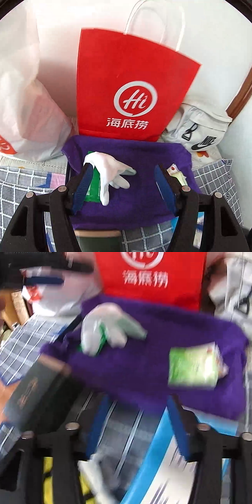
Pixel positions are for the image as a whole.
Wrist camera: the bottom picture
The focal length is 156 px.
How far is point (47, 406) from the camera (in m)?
0.176
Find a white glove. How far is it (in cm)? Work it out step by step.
Location: (106, 322)
Opposite edges: (80, 335), (134, 319)
Apparent size = sqrt((134 - 80)^2 + (335 - 319)^2) = 56 px
Real size ≈ 9.9 cm
Distance from the camera = focal length * real size / apparent size = 156 * 9.9 / 56 = 27.6 cm
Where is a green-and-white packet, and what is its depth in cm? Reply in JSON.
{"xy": [191, 366], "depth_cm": 21.7}
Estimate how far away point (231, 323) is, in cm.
25.9
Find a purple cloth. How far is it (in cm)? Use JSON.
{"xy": [159, 342], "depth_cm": 28.8}
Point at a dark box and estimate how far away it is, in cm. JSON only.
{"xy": [33, 388], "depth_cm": 18.5}
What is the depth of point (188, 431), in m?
0.072
